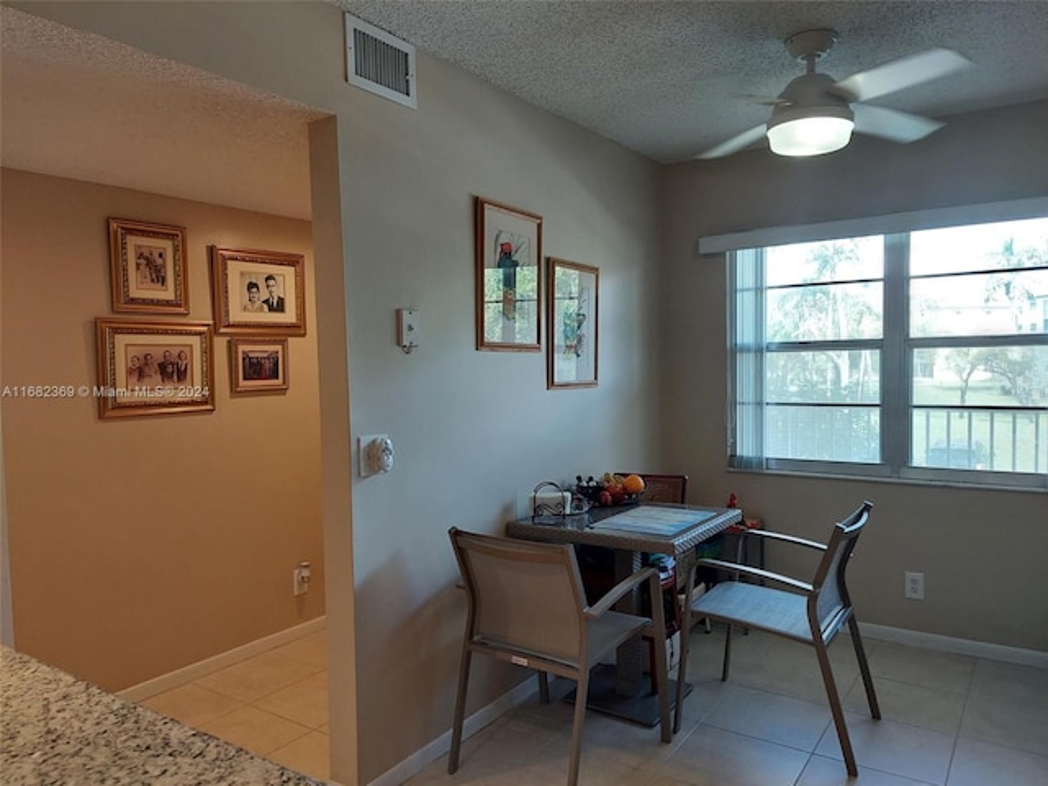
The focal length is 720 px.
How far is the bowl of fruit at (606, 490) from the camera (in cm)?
309.0
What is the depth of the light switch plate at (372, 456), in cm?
221.9
